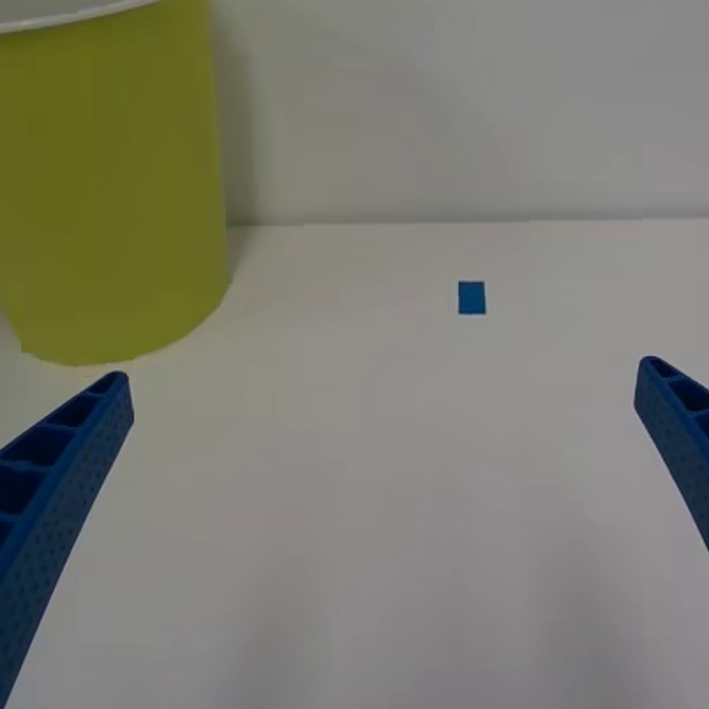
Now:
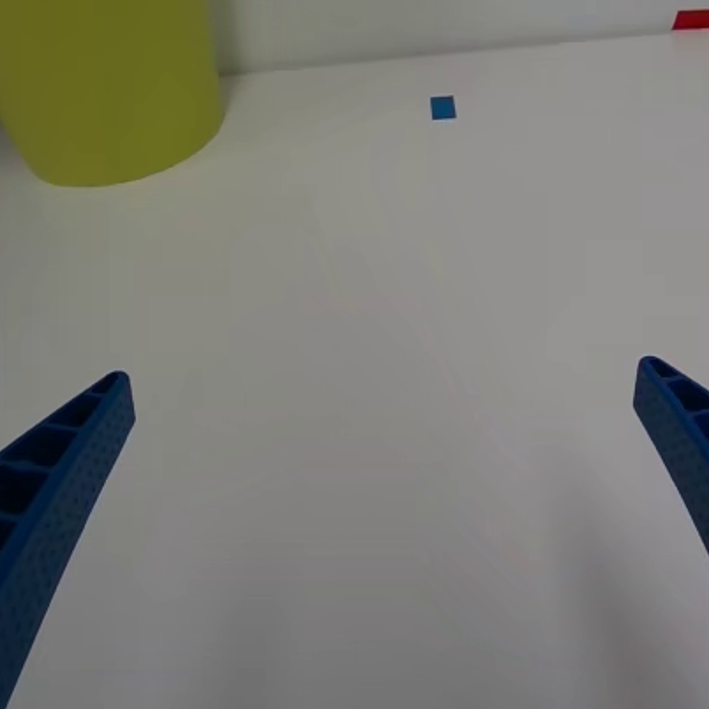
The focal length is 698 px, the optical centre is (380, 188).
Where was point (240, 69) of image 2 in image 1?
[256, 220]
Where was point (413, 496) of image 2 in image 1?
out of view
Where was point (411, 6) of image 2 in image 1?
[447, 168]
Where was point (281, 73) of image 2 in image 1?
[301, 225]
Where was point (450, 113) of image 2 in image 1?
[479, 306]
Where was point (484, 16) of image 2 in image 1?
[525, 184]
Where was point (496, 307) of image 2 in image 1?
[513, 613]
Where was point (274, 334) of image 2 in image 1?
[244, 618]
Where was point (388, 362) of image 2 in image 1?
[375, 688]
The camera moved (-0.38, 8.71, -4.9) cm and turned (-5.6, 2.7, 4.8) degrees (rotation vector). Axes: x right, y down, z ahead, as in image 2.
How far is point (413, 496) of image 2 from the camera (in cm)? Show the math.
Match in image 1: out of view, so can't triangulate
Depth: about 28.2 cm
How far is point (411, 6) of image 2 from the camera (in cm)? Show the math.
Match in image 1: (447, 168)
Lens distortion: small
Without the rotation = (447, 168) rotated by (5.6, -2.7, -4.8) degrees = (410, 95)
Disparity in y = 95 - 6 = 89 px
Pixels from centre = 95 - 188 = -93 px
Depth = (focal length * move down - pixels from centre * move ahead) / disparity = (698 * 8.71 - (-93) * (-4.9)) / 89 = (6079.58 - 455.7) / 89 = 5623.88 / 89 = 63.2 cm
